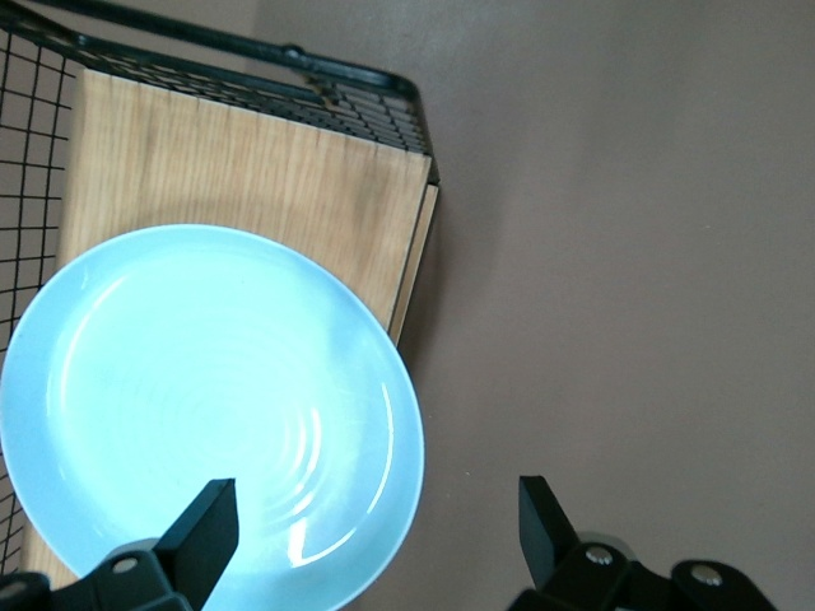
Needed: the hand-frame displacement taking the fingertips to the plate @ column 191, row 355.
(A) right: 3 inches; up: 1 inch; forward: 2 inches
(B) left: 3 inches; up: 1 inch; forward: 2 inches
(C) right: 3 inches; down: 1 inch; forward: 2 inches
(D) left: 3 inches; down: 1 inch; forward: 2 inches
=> (B)
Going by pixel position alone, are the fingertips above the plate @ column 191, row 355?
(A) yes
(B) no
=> (B)
